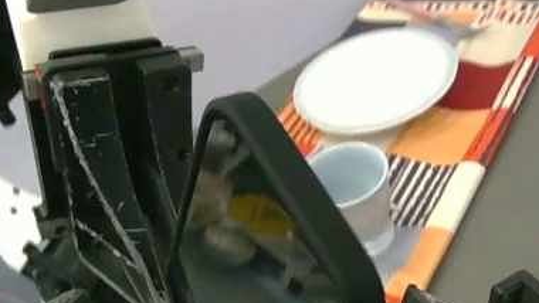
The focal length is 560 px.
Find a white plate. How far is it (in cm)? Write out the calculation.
Pixel: (376, 79)
Edge pixels: (296, 107), (456, 54)
Apparent size = sqrt((456 - 296)^2 + (107 - 54)^2) = 169 px
True size: about 20.8 cm
Depth = focal length * true size / apparent size = 560 * 20.8 / 169 = 68.9 cm
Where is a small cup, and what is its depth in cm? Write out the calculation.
Pixel: (351, 170)
Edge pixels: (337, 145), (393, 228)
Apparent size = sqrt((393 - 337)^2 + (228 - 145)^2) = 100 px
True size: about 10.5 cm
Depth = focal length * true size / apparent size = 560 * 10.5 / 100 = 58.8 cm
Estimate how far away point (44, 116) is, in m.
0.24
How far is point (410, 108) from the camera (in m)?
0.66
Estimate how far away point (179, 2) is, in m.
0.79
